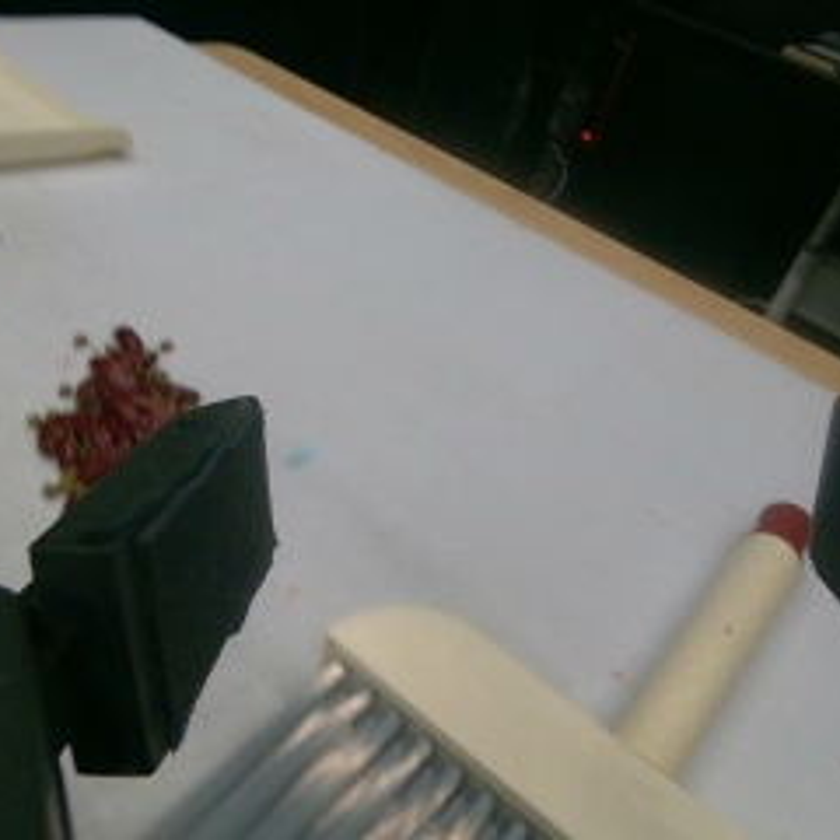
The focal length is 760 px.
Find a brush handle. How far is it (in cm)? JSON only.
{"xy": [677, 708], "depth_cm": 22.6}
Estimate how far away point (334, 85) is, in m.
1.44
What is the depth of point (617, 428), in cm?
34.0
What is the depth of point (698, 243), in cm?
181.2
